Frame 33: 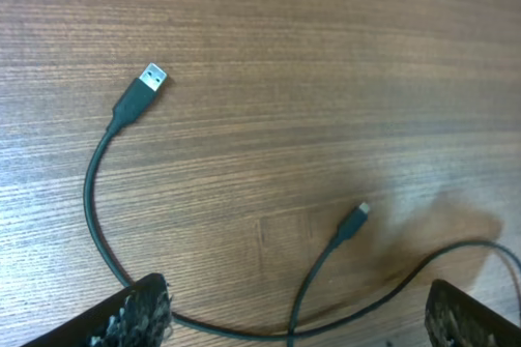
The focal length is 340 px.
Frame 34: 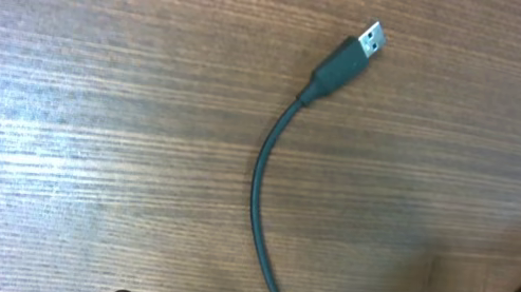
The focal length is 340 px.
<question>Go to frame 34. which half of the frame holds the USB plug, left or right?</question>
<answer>right</answer>
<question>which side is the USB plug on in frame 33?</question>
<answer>left</answer>
